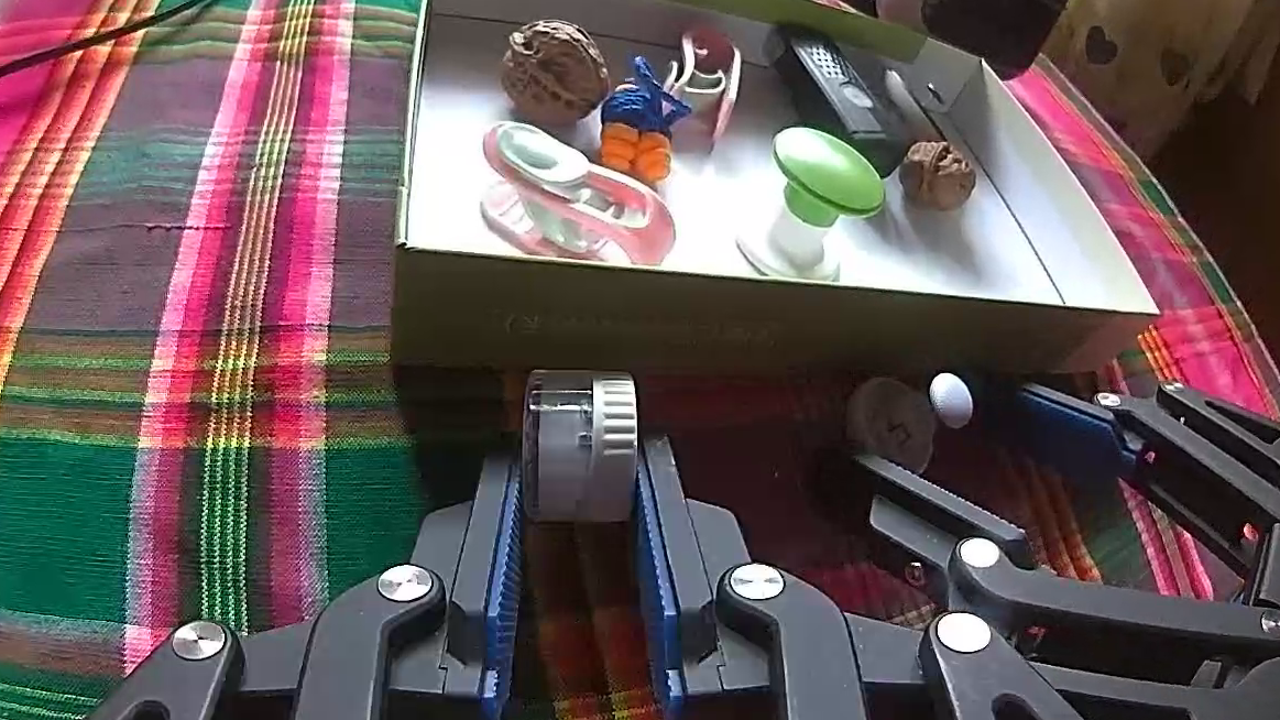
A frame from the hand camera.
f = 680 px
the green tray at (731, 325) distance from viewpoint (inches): 5.3
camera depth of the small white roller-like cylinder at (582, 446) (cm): 10.6
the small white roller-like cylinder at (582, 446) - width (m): 0.019
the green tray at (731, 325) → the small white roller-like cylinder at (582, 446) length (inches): 1.8
